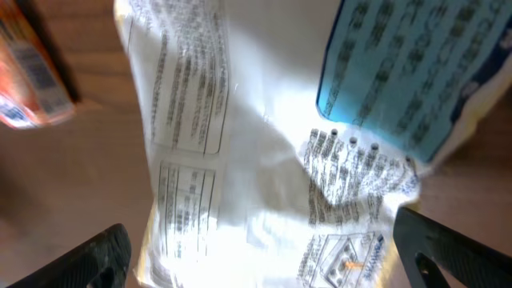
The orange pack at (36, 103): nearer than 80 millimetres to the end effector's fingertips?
no

